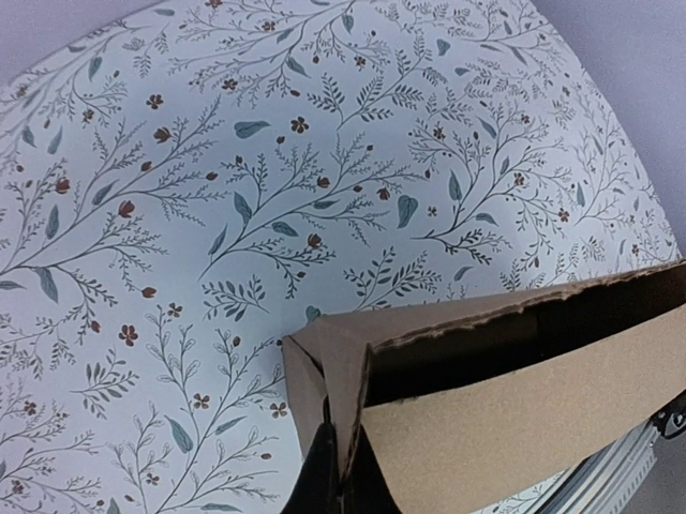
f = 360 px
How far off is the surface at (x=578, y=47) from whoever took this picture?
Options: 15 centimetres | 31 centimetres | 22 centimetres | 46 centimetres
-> 46 centimetres
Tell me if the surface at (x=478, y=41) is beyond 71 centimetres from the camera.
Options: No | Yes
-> No
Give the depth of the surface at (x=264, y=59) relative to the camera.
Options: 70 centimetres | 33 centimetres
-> 33 centimetres
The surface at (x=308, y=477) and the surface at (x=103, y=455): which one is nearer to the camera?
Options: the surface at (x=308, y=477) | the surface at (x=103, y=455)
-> the surface at (x=308, y=477)
